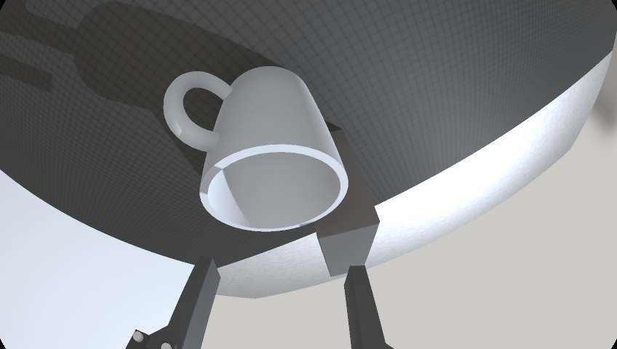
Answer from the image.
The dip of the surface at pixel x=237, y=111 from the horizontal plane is 88°.
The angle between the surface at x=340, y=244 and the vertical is 90°.
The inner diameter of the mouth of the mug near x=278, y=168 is 7cm.
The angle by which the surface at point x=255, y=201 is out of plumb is 2°.
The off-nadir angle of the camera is 52°.
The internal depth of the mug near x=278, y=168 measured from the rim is 8cm.
